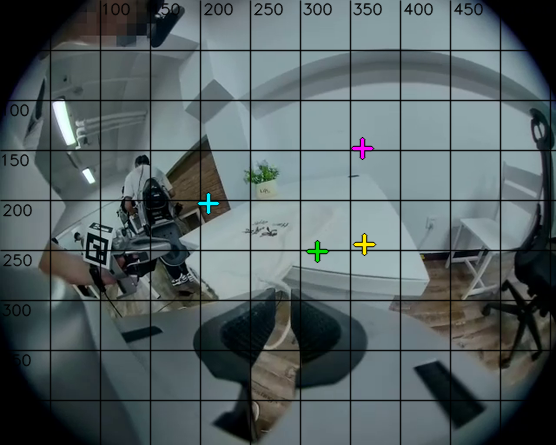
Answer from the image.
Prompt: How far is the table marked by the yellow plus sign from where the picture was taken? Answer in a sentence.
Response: It's about 16.5 cm away.

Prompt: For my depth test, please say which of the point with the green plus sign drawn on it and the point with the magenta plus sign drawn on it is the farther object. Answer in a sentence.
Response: The point with the magenta plus sign drawn on it is farther.

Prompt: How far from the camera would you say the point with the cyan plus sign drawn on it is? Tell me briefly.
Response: Around 167.1 cm.

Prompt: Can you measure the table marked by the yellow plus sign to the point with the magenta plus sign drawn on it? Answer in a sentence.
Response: It's about 85.8 cm.

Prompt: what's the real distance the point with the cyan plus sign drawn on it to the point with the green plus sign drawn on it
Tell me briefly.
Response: Roughly 184.4 cm in a straight line.

